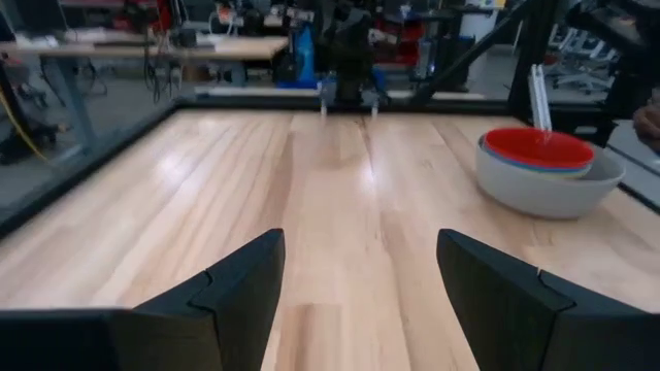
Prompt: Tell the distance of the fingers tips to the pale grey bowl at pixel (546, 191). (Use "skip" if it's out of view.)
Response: 33.7 cm

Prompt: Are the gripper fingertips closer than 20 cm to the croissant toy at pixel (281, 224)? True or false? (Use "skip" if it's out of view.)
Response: skip

